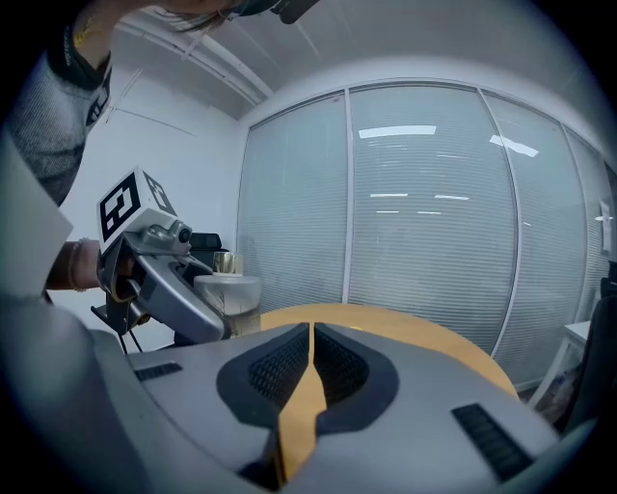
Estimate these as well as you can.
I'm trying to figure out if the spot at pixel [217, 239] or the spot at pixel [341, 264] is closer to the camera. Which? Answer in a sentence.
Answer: That's the spot at pixel [341, 264].
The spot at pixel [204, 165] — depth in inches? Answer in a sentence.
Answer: It's roughly 46.1 inches from the lens.
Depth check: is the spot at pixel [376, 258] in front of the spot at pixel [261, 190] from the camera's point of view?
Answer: yes
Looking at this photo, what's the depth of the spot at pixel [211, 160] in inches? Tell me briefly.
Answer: 48.1 inches, roughly.
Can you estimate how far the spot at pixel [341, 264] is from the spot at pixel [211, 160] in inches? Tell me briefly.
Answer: Just about 64.3 inches.
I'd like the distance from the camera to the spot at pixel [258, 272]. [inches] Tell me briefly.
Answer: Looks like 47.8 inches.
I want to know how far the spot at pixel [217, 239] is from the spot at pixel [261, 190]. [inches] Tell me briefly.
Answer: Somewhere around 24.4 inches.
